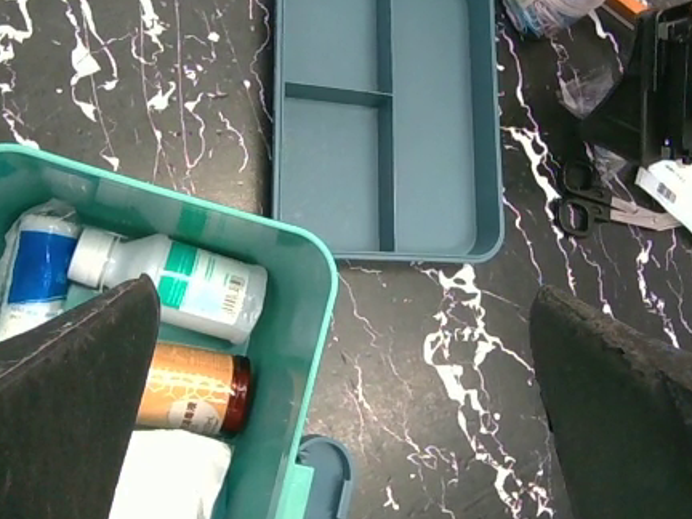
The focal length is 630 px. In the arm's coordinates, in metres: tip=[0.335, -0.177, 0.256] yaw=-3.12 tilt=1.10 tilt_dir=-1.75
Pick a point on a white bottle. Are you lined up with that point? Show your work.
White bottle: pixel (210, 293)
Going straight down, the gripper lands at: (209, 318)
Offset right in the picture ≈ 0.000 m
Offset up in the picture ≈ 0.013 m
Picture right, in the arm's axes = (cos(yaw), sin(yaw)) = (cos(-3.12), sin(-3.12)) = (-1.000, -0.022)
Picture up, in the arm's axes = (-sin(yaw), cos(yaw)) = (0.022, -1.000)
Move = offset right × picture right + offset up × picture up = 0.000 × (-1.000, -0.022) + 0.013 × (0.022, -1.000) = (0.000, -0.013) m
New position = tip + move = (0.335, -0.177) + (0.000, -0.013) = (0.335, -0.190) m
Length of the move = √(0.000² + (-0.013)²) = 0.013 m
Lined up (within 0.02 m)? 0.013 < 0.02, so yes
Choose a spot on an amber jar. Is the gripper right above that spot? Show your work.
Amber jar: pixel (196, 388)
Going straight down, the gripper lands at: (209, 318)
Offset right in the picture ≈ -0.005 m
Offset up in the picture ≈ -0.035 m
Picture right, in the arm's axes = (cos(yaw), sin(yaw)) = (cos(-3.12), sin(-3.12)) = (-1.000, -0.022)
Picture up, in the arm's axes = (-sin(yaw), cos(yaw)) = (0.022, -1.000)
Move = offset right × picture right + offset up × picture up = -0.005 × (-1.000, -0.022) + (-0.035) × (0.022, -1.000) = (0.004, 0.035) m
New position = tip + move = (0.335, -0.177) + (0.004, 0.035) = (0.339, -0.142) m
Length of the move = √(0.004² + 0.035²) = 0.035 m
Lined up (within 0.02 m)? 0.035 ≥ 0.02, so no
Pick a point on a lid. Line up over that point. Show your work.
Lid: pixel (321, 454)
Going straight down, the gripper lands at: (209, 318)
Offset right in the picture ≈ 0.043 m
Offset up in the picture ≈ -0.060 m
Picture right, in the arm's axes = (cos(yaw), sin(yaw)) = (cos(-3.12), sin(-3.12)) = (-1.000, -0.022)
Picture up, in the arm's axes = (-sin(yaw), cos(yaw)) = (0.022, -1.000)
Move = offset right × picture right + offset up × picture up = 0.043 × (-1.000, -0.022) + (-0.060) × (0.022, -1.000) = (-0.044, 0.059) m
New position = tip + move = (0.335, -0.177) + (-0.044, 0.059) = (0.291, -0.118) m
Length of the move = √((-0.044)² + 0.059²) = 0.074 m
Lined up already (within 0.02 m)? 0.074 ≥ 0.02, so no
